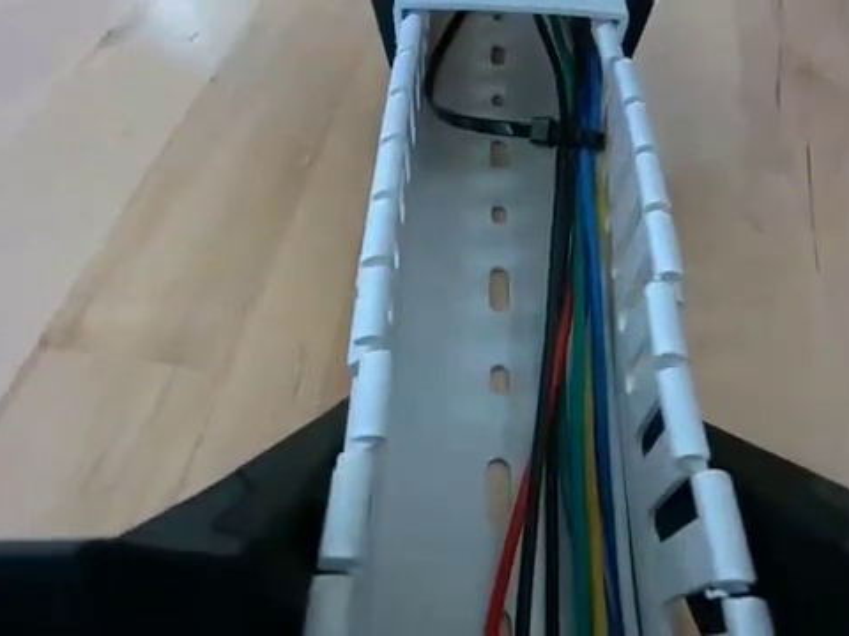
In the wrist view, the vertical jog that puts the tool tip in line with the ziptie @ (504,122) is 5.4 centimetres up.
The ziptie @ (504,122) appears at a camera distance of 15.6 centimetres.
